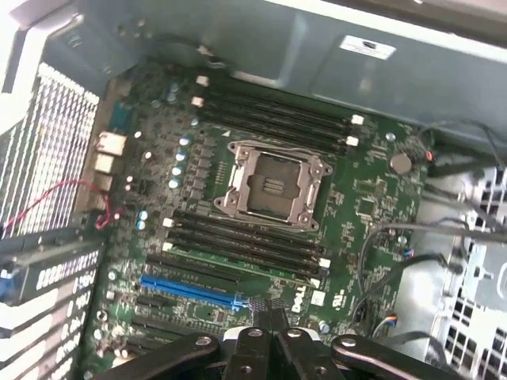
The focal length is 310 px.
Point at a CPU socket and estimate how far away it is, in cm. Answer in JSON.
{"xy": [275, 180], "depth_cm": 30.0}
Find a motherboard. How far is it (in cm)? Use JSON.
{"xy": [252, 189], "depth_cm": 29.8}
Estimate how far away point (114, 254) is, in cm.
30.0
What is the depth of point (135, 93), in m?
0.30
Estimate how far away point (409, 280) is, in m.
0.32
